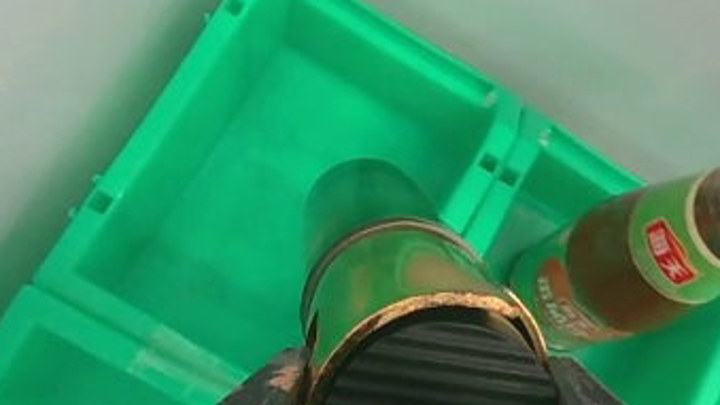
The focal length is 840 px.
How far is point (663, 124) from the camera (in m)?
0.374
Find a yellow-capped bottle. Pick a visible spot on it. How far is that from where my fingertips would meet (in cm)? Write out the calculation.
Where the fingertips would meet: at (428, 373), depth ≈ 14.9 cm
Yellow-capped bottle: at (657, 249), depth ≈ 26.1 cm
Ahead = object depth - fingertip depth = 26.1 - 14.9 = 11.2 cm
Right of the fingertips ≈ 7.1 cm
Down from the fingertips ≈ -2.5 cm
Straight-line distance = √(ahead² + right² + down²) = √(11.2² + 7.1² + (-2.5)²) = 13.5 cm
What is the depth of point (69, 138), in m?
0.293
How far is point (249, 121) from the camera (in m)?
0.379
